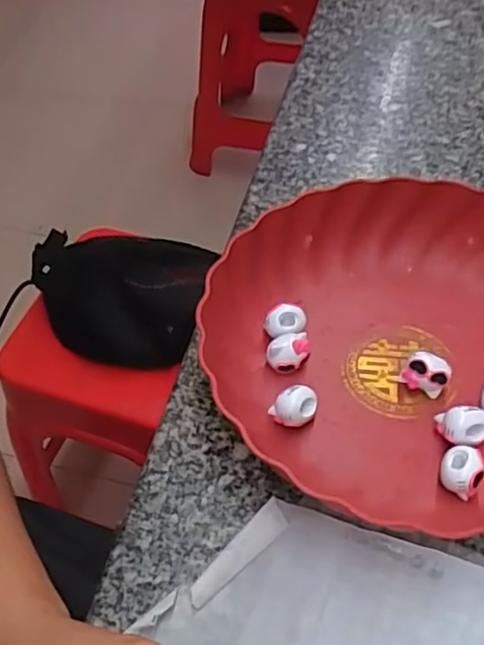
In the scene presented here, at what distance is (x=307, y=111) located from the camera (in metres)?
0.583

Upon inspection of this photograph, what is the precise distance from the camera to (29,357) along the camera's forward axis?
72.7 centimetres

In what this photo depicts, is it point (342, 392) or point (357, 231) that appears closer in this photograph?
point (342, 392)

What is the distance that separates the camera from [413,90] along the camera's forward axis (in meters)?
0.603

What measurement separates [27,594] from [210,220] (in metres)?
1.797

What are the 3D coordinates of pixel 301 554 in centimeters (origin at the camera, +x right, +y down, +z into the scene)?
(3.0, 12.2, 30.4)

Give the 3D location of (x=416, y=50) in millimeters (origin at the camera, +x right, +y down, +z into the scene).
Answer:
(163, -253, 644)

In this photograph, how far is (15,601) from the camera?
0.709 feet

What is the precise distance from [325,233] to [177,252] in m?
0.289

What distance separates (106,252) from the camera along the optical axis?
713mm

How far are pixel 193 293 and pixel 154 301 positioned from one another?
48 millimetres

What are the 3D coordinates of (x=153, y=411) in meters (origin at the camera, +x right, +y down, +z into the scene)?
(-0.102, 0.104, 0.664)

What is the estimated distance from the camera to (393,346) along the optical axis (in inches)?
15.58

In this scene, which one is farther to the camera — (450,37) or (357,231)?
(450,37)

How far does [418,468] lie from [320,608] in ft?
0.321

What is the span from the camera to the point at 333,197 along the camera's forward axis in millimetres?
432

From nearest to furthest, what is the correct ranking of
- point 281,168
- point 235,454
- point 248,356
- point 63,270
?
1. point 235,454
2. point 248,356
3. point 281,168
4. point 63,270

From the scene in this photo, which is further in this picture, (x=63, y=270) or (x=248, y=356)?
(x=63, y=270)

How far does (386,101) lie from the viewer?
592 millimetres

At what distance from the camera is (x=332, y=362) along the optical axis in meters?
0.385

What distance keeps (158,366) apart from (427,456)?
16.54 inches

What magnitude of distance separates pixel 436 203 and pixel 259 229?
12.6cm

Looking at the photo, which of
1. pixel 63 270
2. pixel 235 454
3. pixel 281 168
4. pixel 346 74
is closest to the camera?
pixel 235 454
